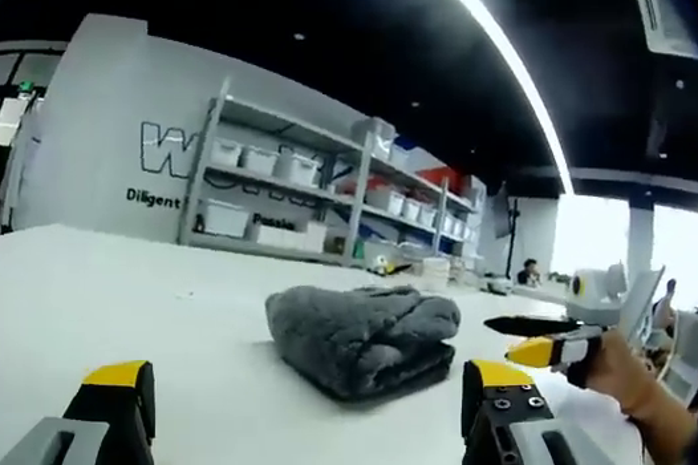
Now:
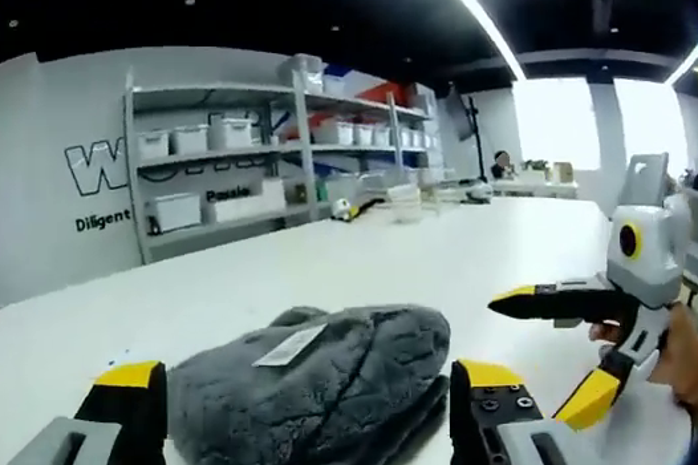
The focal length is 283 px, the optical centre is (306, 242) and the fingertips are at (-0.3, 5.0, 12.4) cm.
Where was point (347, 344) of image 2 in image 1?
[409, 296]
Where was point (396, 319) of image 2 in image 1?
[433, 298]
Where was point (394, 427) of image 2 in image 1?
[425, 353]
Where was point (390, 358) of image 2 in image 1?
[430, 310]
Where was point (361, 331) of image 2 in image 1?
[416, 294]
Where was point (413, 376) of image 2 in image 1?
[439, 324]
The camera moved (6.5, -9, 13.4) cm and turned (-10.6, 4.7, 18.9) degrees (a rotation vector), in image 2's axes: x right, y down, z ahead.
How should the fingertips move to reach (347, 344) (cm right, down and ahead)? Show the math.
Match in image 1: (409, 296)
Lens distortion: small
With the camera's turn undone = (409, 296) rotated by (10.6, -4.7, -18.9) degrees = (386, 212)
Disparity in y = 212 - 344 = -132 px
Pixels from centre = 212 - 242 = -30 px
Depth = (focal length × move down - pixels from centre × move ahead) / disparity = (283 × (-9) - (-30) × 13.4) / (-132) = (-2547 - (-402)) / (-132) = -2145 / (-132) = 16.2 cm
Right of the camera ≈ 2.4 cm
Down from the camera ≈ 6.3 cm
From the fingertips = (right, down, depth) - fingertips = (2.4, 6.3, 16.2) - (-0.3, 5.0, 12.4) = (2.7, 1.3, 3.8) cm
Between the fingers? no
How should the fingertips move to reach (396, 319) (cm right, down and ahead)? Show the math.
Match in image 1: (433, 298)
Lens distortion: small
With the camera's turn undone = (433, 298) rotated by (10.6, -4.7, -18.9) degrees = (408, 206)
Disparity in y = 206 - 319 = -113 px
Pixels from centre = 206 - 242 = -36 px
Depth = (focal length × move down - pixels from centre × move ahead) / disparity = (283 × (-9) - (-36) × 13.4) / (-113) = (-2547 - (-482.4)) / (-113) = -2064.6 / (-113) = 18.3 cm
Right of the camera ≈ 6.2 cm
Down from the camera ≈ 5.3 cm
From the fingertips = (right, down, depth) - fingertips = (6.2, 5.3, 18.3) - (-0.3, 5.0, 12.4) = (6.5, 0.3, 5.9) cm
Between the fingers? no
